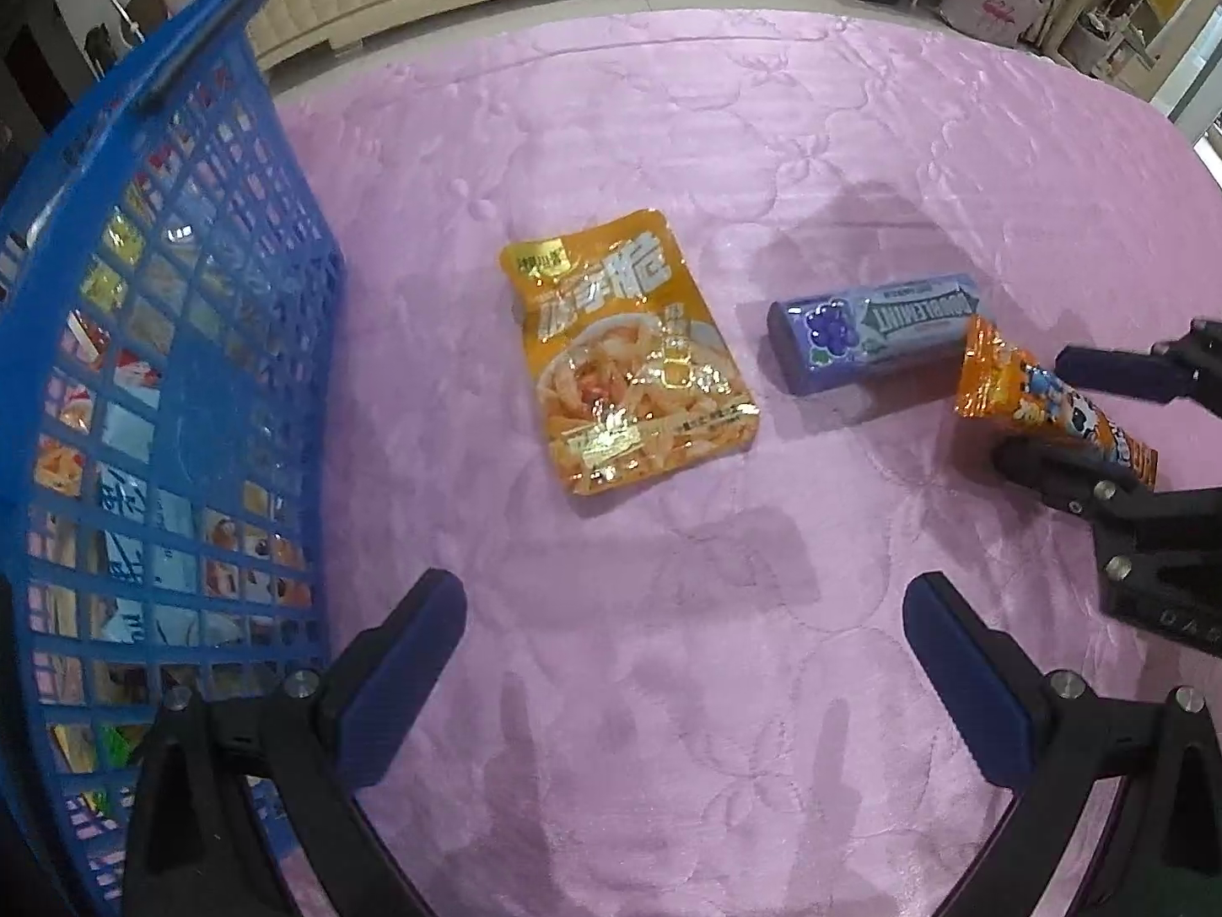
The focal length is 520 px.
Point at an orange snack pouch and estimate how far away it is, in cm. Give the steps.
Pixel: (642, 390)
Edges: (531, 374), (713, 323)
Size in pixels = √((713 - 531)² + (374 - 323)²) = 189 px
Real size ≈ 5.6 cm
Distance from the camera = focal length × real size / size in pixels = 520 × 5.6 / 189 = 15.4 cm
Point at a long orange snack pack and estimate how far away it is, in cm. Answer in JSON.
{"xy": [1003, 382], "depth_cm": 13.0}
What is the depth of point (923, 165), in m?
0.194
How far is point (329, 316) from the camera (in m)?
0.153
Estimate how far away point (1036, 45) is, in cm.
106.0
